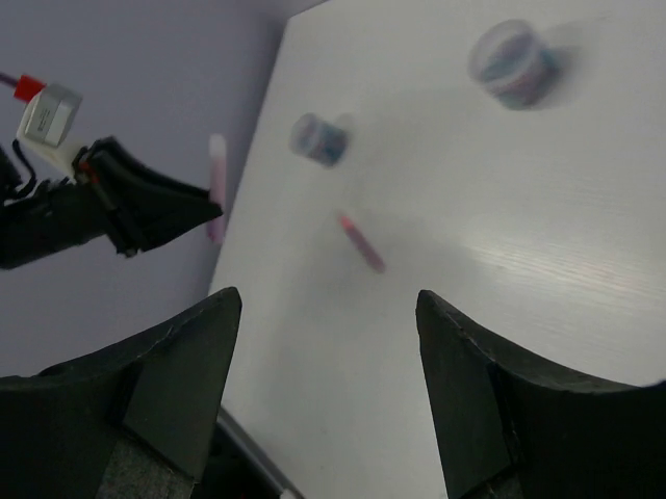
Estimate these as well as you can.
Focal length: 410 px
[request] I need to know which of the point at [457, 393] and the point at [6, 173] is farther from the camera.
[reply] The point at [6, 173]
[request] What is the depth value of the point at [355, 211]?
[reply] 0.512 metres
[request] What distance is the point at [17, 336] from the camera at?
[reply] 0.637 metres
